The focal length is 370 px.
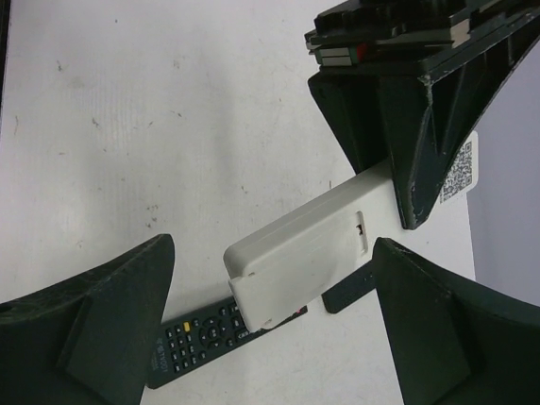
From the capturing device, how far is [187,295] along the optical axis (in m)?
0.348

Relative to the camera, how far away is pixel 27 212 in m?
0.286

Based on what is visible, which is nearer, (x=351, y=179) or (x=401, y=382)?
(x=401, y=382)

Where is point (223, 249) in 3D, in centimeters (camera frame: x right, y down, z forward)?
(-4.7, 4.7, 37.6)

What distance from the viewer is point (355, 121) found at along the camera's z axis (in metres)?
0.176

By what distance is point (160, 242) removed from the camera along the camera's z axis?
135 millimetres

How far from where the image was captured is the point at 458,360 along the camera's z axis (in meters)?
0.079

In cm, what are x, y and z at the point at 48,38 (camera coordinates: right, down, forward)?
(-18.5, -13.7, 31.1)

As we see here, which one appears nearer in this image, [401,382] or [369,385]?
[401,382]

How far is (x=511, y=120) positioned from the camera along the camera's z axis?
0.654 meters

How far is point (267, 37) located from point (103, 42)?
7.69 inches

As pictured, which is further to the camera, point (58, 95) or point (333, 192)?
point (58, 95)

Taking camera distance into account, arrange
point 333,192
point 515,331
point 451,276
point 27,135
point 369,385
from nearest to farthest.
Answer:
point 515,331, point 451,276, point 333,192, point 27,135, point 369,385

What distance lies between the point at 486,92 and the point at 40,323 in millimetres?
181

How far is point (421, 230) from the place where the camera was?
22.89 inches

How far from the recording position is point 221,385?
1.162ft

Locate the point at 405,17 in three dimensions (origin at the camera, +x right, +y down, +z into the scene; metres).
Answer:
(0.049, -0.066, 0.131)

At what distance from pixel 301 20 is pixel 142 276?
18.36 inches

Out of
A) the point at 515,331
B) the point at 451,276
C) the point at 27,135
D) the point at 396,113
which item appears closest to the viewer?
the point at 515,331

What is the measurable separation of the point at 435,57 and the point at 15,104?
30.6cm

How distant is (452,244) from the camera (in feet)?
2.069

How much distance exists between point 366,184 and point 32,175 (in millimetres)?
259

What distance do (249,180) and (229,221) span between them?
0.170 ft
